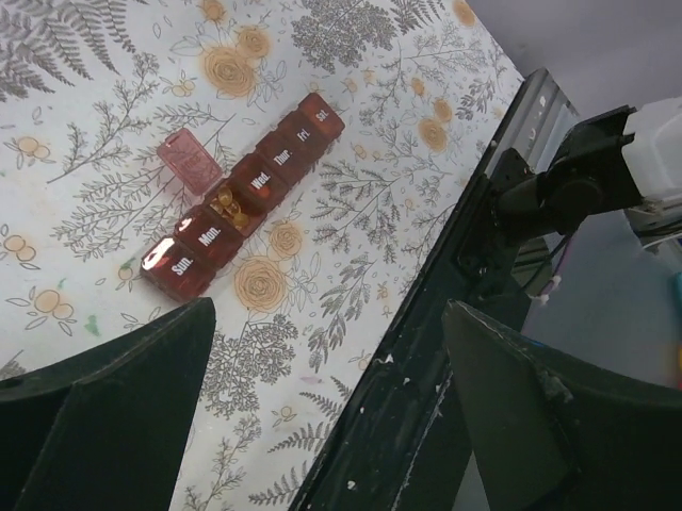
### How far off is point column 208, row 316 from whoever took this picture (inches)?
about 5.7 in

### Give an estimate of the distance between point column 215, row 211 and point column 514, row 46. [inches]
about 21.2 in

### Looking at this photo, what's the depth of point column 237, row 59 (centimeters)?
about 33.5 cm

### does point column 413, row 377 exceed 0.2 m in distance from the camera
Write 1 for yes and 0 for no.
1

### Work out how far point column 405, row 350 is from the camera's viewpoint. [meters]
about 0.357 m

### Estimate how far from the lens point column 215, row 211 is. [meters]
about 0.271 m

